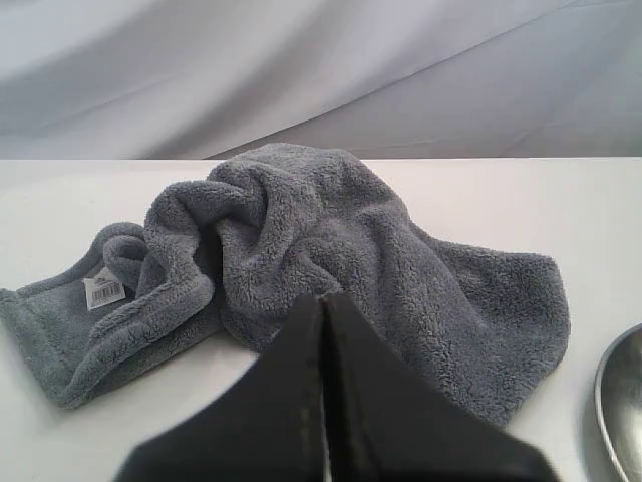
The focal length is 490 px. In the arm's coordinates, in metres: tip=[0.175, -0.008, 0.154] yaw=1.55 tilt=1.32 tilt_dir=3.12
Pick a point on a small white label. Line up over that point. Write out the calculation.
Small white label: at (103, 291)
Going straight down, the gripper lands: below the image
Gap right in the image ≈ -0.186 m
Gap up in the image ≈ 0.232 m
Image right, in the arm's axes = (cos(yaw), sin(yaw)) = (cos(1.55), sin(1.55)) = (0.021, 1.000)
Image up, in the arm's axes = (-sin(yaw), cos(yaw)) = (-1.000, 0.021)
Move = gap right · image right + gap up · image up = -0.186 · (0.021, 1.000) + 0.232 · (-1.000, 0.021) = (-0.236, -0.181) m
Goal = tip + move = (0.175, -0.008) + (-0.236, -0.181) = (-0.061, -0.189) m
Length of the move = √((-0.236)² + (-0.181)²) = 0.297 m
Lined up to begin with (within 0.02 m)? 0.297 ≥ 0.02, so no
